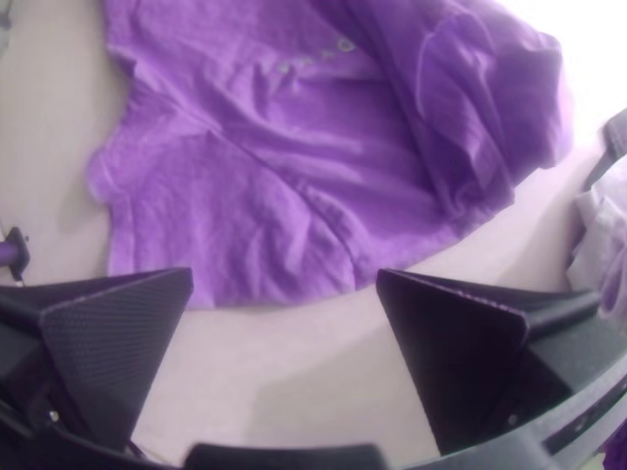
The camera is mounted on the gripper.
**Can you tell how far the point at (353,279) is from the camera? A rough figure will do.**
20 cm

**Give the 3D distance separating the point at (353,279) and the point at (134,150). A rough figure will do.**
19 cm

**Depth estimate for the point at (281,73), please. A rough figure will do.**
19 cm

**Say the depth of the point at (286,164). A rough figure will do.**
20 cm

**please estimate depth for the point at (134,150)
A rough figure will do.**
20 cm

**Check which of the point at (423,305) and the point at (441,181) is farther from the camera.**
The point at (441,181)

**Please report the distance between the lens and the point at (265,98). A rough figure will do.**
19 cm

